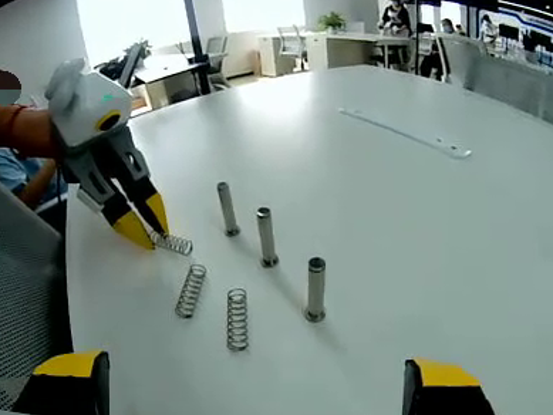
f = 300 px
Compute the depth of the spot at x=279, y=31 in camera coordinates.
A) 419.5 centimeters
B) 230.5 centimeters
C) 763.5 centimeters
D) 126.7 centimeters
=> A
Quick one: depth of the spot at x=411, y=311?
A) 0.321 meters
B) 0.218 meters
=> B
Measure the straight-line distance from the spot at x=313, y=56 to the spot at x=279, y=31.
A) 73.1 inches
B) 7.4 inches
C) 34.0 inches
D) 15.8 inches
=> C
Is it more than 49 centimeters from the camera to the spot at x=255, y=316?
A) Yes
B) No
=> B
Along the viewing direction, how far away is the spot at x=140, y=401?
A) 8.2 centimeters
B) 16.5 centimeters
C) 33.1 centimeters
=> B
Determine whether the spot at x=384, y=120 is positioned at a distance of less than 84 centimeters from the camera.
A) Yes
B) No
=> A
